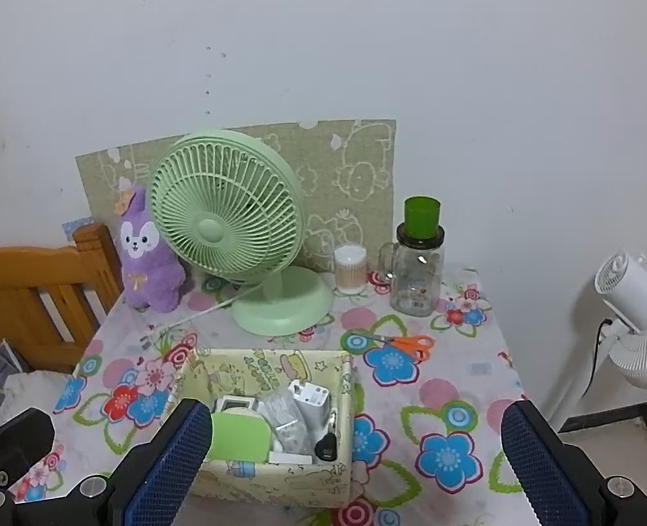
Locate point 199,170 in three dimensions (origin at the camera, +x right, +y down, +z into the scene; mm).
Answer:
(-143, -108, 429)

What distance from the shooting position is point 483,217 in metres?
0.686

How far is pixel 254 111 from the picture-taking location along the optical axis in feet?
1.977

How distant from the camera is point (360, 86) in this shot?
0.575 meters

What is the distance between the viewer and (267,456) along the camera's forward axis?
0.387 meters

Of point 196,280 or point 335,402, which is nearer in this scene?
point 335,402

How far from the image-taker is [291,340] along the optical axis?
1.969 feet

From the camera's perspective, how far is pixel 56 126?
60.3cm

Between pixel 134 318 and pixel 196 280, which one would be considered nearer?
pixel 134 318

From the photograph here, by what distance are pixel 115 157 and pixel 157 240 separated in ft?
0.620

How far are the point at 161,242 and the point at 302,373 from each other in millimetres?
363

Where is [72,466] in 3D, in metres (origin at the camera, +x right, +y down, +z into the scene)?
(-0.358, 0.268, 0.410)

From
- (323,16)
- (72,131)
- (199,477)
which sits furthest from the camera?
(72,131)

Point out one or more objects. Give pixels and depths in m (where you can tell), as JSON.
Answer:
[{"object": "white charger", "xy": [311, 403], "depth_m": 0.421}, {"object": "black key fob", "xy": [327, 445]}]

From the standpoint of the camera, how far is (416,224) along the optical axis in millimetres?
547

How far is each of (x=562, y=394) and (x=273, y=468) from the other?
1007 mm

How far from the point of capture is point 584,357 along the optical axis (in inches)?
34.38

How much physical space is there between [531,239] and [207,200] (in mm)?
604
